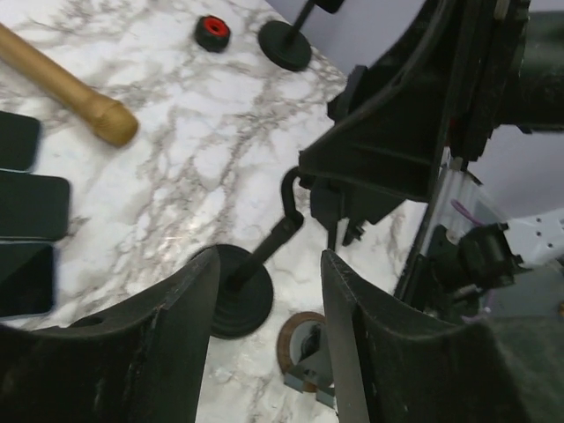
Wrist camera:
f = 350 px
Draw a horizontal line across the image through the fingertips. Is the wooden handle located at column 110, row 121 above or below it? Above.
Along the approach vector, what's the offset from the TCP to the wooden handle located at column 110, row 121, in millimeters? 245 mm.
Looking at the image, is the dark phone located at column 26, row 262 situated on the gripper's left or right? Left.
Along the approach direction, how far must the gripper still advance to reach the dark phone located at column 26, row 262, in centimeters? 9.2 cm.
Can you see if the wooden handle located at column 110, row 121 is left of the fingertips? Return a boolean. True
